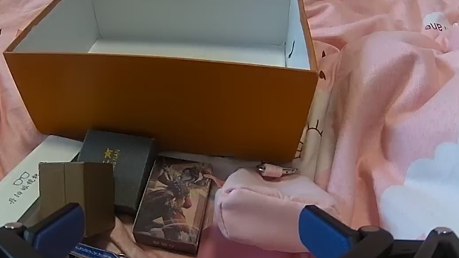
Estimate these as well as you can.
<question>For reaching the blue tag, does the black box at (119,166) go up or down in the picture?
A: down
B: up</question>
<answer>A</answer>
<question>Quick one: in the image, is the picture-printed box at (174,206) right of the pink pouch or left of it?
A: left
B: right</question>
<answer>A</answer>
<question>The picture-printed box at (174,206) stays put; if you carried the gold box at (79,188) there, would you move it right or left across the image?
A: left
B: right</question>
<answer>B</answer>
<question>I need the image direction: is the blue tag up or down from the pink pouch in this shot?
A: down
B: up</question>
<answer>A</answer>
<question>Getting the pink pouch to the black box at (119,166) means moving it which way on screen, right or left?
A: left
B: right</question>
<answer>A</answer>
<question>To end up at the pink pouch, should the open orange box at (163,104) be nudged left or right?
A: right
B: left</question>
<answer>A</answer>
